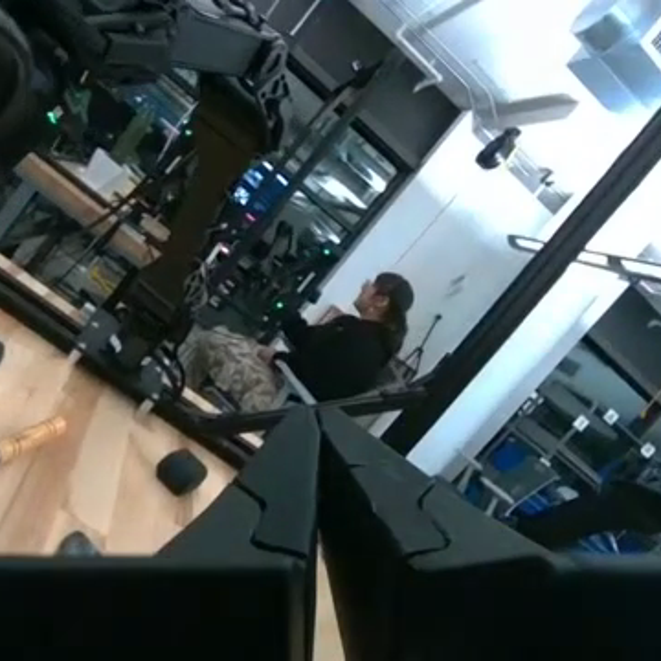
The approach depth from the fingertips to the outer handle at 35,434 is about 34 centimetres.
For the fingers to line up with the outer handle at 35,434, the hand should shift 20 centimetres left.
